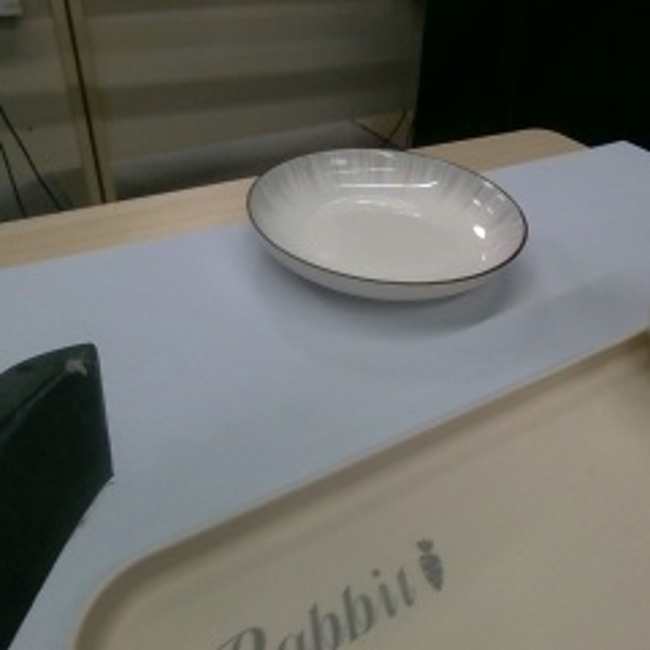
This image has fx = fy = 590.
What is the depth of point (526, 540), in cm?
23.2
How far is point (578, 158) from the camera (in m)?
0.547
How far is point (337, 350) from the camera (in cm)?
31.7
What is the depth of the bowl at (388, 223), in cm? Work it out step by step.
Physical span ≈ 17.5 cm
Edges: (253, 224), (526, 224)
Span in pixels = 526 − 253 = 273 px
Depth = focal length × physical span ÷ span in pixels = 590 × 17.5 ÷ 273 = 37.8 cm
